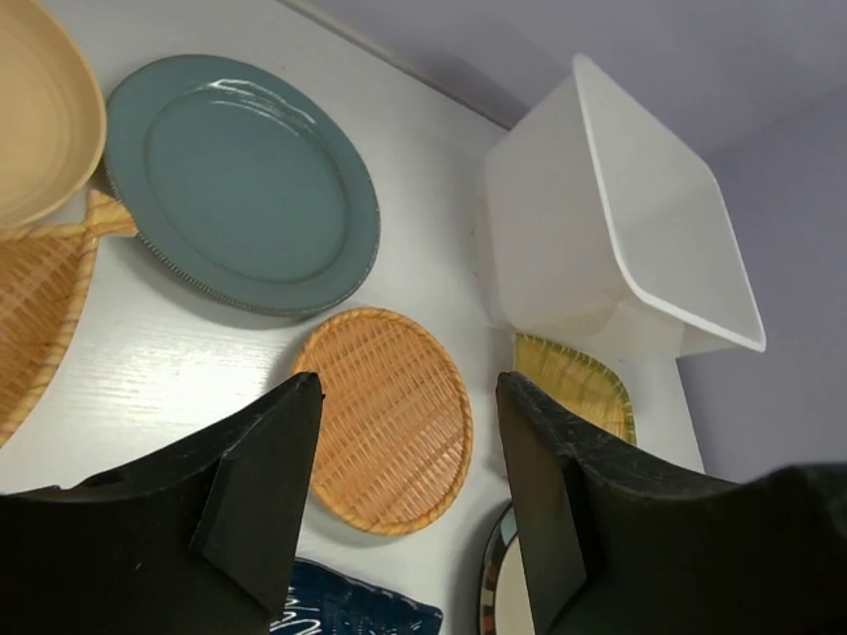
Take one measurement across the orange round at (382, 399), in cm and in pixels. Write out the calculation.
Physical span ≈ 17.4 cm
Opposite edges: (368, 309), (404, 533)
Apparent span = √((404 - 368)² + (533 - 309)²) = 227 px
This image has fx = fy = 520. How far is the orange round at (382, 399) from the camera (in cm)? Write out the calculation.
Distance from the camera = focal length × physical span / apparent span = 520 × 17.4 / 227 = 39.9 cm
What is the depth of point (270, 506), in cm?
10.3
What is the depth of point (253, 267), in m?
0.378
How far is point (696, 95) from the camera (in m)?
0.715
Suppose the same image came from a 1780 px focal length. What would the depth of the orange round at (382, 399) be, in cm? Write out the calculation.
Distance from the camera = focal length × physical span / apparent span = 1780 × 17.4 / 227 = 136.4 cm
